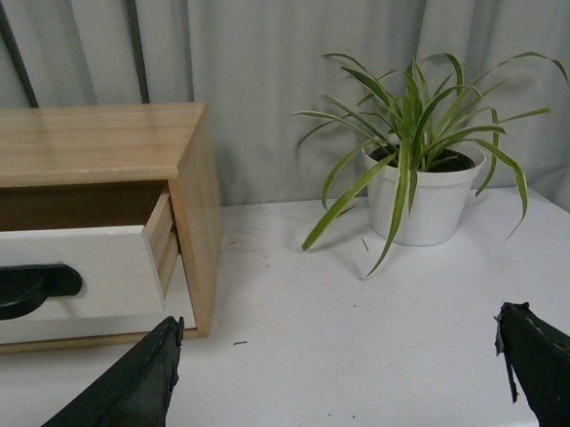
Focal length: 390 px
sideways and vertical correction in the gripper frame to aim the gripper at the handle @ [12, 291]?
The gripper should go 7.8 inches left and 3.8 inches down.

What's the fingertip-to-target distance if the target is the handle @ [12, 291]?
It measures 10.1 inches.

